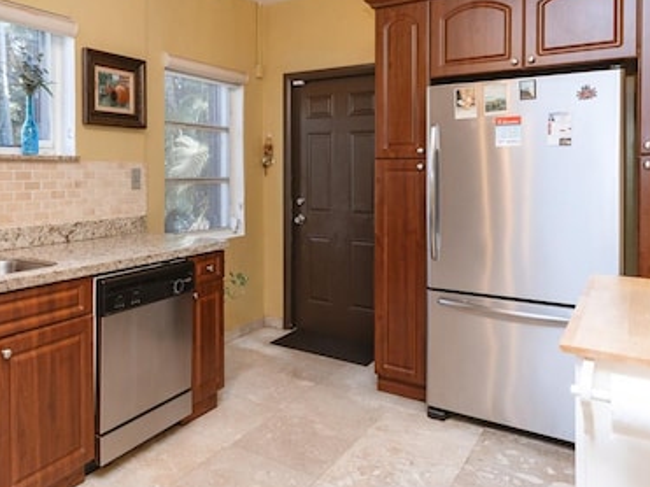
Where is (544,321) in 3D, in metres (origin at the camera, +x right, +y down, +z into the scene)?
(0.98, 0.36, 2.78)

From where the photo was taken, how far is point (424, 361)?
3176mm

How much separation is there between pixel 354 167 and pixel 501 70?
146 cm

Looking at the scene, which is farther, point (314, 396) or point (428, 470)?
point (314, 396)

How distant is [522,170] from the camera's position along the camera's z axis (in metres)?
2.77

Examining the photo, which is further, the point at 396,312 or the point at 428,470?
the point at 396,312

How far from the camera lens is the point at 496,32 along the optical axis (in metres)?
2.90

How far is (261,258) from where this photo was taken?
4.51m

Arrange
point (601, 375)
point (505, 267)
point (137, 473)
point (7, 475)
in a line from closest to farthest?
point (601, 375)
point (7, 475)
point (137, 473)
point (505, 267)

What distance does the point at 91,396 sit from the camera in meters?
2.13

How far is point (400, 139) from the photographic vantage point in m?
3.15

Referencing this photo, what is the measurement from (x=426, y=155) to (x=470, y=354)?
1.04m

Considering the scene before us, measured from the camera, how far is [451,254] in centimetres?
296

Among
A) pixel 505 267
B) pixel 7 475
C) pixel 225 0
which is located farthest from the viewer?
pixel 225 0

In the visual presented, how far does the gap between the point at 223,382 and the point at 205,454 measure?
1.89 feet

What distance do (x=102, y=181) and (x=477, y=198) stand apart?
195 cm

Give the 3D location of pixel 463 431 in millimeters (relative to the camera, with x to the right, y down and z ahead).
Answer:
(660, 925, 2915)

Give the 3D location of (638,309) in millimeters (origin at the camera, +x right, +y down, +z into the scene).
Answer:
(836, 178, 1689)

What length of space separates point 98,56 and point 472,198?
207cm

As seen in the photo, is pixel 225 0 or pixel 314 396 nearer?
pixel 314 396

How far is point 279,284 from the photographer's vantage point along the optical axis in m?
4.51

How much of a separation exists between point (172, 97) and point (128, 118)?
0.69 m

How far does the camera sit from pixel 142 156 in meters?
3.25
